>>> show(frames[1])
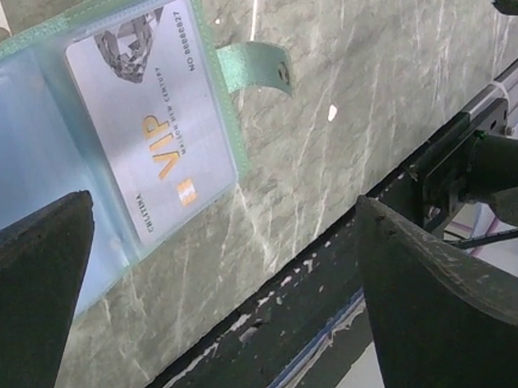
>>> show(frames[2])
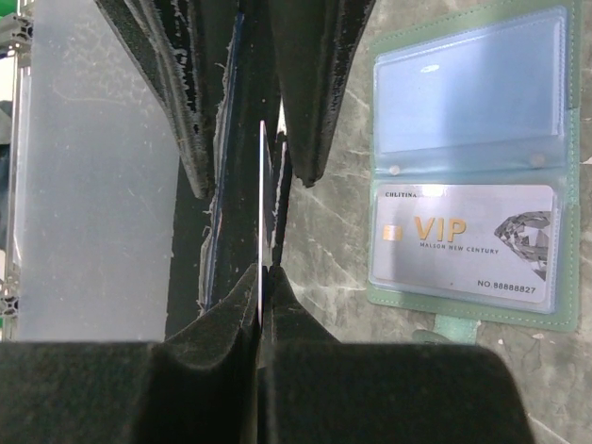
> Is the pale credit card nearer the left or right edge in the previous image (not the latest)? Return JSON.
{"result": "left"}
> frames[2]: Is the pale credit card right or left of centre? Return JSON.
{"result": "right"}
